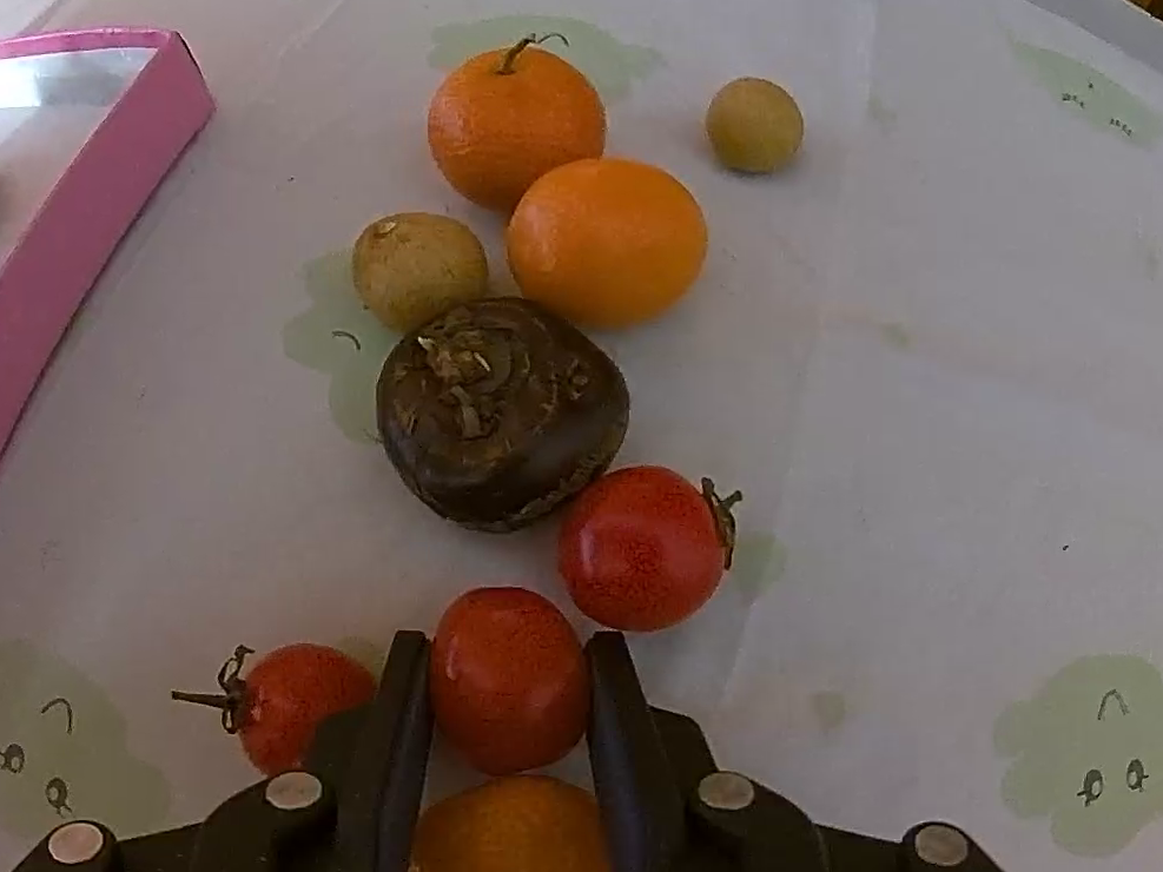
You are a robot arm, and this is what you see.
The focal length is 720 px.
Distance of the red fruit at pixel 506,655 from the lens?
10.3 centimetres
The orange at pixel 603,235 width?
3.9 centimetres
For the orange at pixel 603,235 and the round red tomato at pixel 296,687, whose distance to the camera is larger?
the orange
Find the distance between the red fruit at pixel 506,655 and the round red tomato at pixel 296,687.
3.5 centimetres
